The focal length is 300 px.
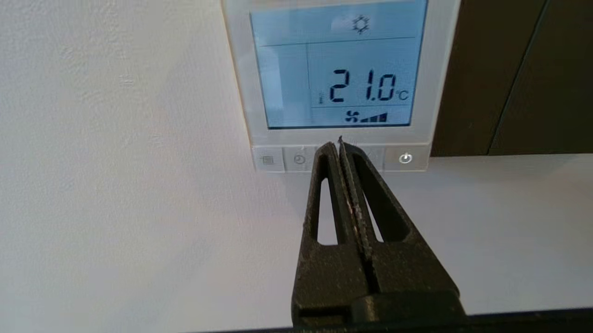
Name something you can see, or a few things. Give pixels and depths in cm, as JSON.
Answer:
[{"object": "plain black plate", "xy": [509, 73], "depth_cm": 12.1}, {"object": "light-blue screen", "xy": [287, 69], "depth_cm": 12.4}, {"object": "white wall control panel", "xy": [338, 74], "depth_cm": 12.4}, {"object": "power button", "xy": [406, 158], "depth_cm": 14.2}]

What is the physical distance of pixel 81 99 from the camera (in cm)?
15.9

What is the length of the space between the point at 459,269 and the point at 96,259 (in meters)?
0.267

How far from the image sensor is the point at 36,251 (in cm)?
22.5

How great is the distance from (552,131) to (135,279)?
287mm

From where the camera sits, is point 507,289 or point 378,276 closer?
point 378,276

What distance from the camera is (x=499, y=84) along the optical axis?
0.124m

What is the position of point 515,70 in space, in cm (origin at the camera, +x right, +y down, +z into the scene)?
(8.9, -4.0, 12.0)

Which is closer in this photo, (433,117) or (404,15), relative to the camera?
(404,15)

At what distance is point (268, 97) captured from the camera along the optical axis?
13.2 cm

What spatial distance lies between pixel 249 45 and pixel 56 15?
9.4cm

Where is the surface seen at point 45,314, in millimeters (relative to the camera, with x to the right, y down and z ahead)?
(-231, 134, 271)

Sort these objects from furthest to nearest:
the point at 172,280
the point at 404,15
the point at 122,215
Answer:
the point at 172,280
the point at 122,215
the point at 404,15

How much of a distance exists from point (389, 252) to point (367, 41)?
80 mm

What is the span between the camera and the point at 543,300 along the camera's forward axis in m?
0.214

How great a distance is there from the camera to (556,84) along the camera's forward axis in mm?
123

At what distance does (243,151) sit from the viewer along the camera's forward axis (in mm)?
170

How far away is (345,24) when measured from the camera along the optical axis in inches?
4.42
